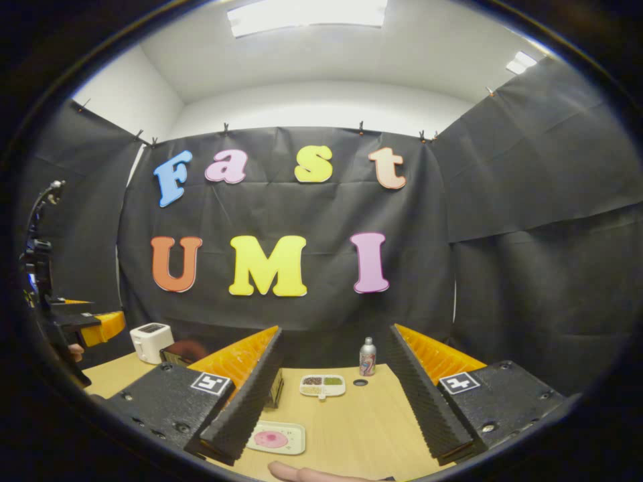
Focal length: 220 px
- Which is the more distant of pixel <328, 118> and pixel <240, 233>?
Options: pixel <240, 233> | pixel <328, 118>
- pixel <328, 118>
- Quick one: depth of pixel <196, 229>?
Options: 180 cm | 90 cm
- 90 cm
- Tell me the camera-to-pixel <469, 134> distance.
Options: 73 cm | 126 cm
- 73 cm
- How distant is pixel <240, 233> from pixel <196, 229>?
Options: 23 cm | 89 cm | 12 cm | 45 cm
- 23 cm
